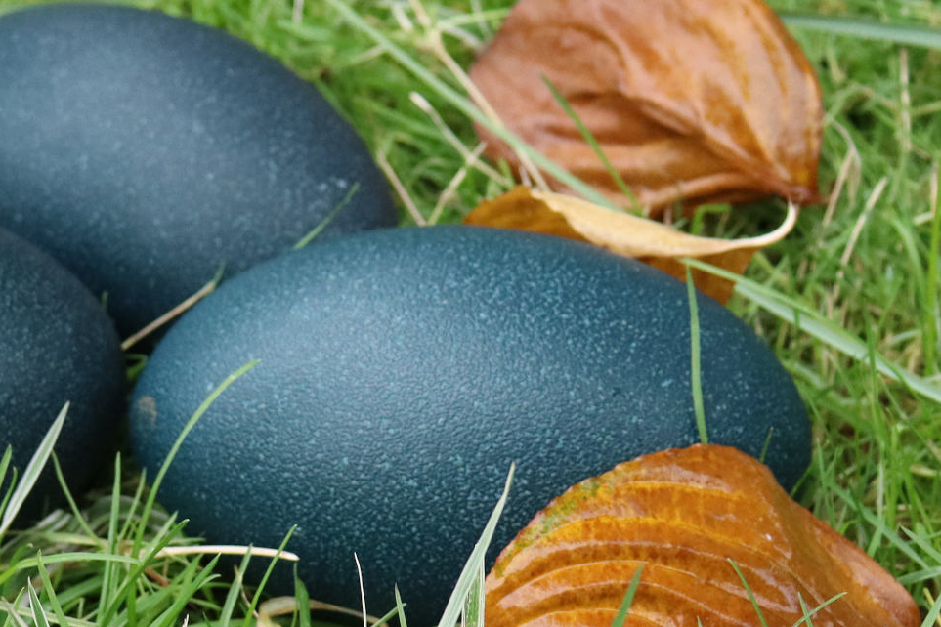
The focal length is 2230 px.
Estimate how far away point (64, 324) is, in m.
0.452
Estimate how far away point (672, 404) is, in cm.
42.1
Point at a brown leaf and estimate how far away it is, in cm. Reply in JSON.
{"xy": [658, 83], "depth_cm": 50.3}
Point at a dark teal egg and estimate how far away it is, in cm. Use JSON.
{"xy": [437, 398], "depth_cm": 41.8}
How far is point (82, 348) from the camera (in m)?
0.453
